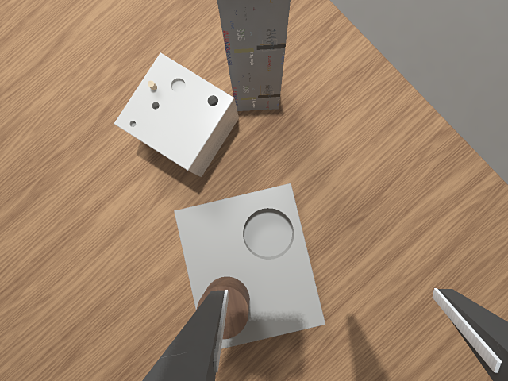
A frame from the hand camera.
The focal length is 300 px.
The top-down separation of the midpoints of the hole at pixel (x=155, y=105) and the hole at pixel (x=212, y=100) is 51 millimeters.
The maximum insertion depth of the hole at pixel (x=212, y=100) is 18 millimeters.
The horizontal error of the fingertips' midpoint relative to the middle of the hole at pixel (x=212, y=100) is 148 millimeters.
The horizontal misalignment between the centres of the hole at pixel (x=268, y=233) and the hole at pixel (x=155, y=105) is 155 millimeters.
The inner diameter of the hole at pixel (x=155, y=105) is 7 millimeters.
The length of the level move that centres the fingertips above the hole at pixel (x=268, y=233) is 23 millimeters.
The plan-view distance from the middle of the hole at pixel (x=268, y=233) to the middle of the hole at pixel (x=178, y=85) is 158 millimeters.
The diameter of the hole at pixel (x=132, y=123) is 6 millimeters.
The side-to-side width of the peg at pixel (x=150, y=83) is 6 millimeters.
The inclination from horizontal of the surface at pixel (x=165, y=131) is 0°.
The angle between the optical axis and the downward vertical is 3°.
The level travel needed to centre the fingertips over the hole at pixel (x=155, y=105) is 175 millimeters.
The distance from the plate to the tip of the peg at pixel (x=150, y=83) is 8 millimeters.
